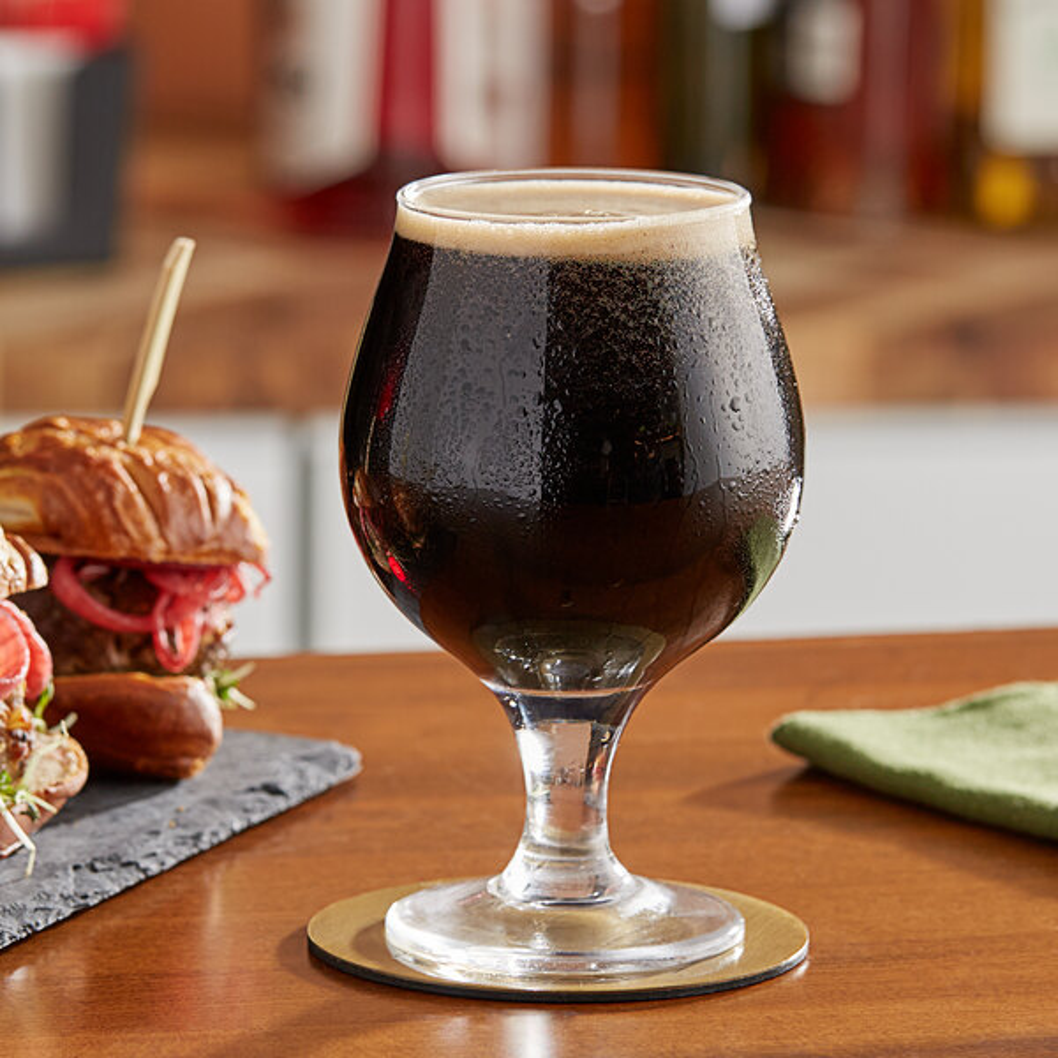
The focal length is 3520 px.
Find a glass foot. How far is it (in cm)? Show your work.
Pixel: (559, 933)
Endpoints: (387, 937), (743, 930)
Span in pixels = sqrt((743 - 387)^2 + (937 - 930)^2) = 356 px
True span ≈ 7.1 cm
Distance = focal length * true span / span in pixels = 3520 * 7.1 / 356 = 70.2 cm
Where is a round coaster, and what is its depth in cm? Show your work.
Pixel: (725, 970)
Endpoints: (309, 949), (803, 960)
Span in pixels = sqrt((803 - 309)^2 + (960 - 949)^2) = 494 px
True span ≈ 9.9 cm
Distance = focal length * true span / span in pixels = 3520 * 9.9 / 494 = 70.5 cm
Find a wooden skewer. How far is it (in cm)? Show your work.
Pixel: (156, 337)
Endpoints: (129, 443), (184, 238)
Span in pixels = sqrt((184 - 129)^2 + (443 - 238)^2) = 212 px
True span ≈ 4.9 cm
Distance = focal length * true span / span in pixels = 3520 * 4.9 / 212 = 81.4 cm
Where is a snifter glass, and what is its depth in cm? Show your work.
Pixel: (568, 515)
Endpoints: (561, 981), (582, 170)
Span in pixels = sqrt((582 - 561)^2 + (981 - 170)^2) = 811 px
True span ≈ 16.0 cm
Distance = focal length * true span / span in pixels = 3520 * 16.0 / 811 = 69.4 cm
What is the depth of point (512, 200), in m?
0.73
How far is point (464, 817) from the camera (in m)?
0.81
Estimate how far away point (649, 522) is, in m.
0.69
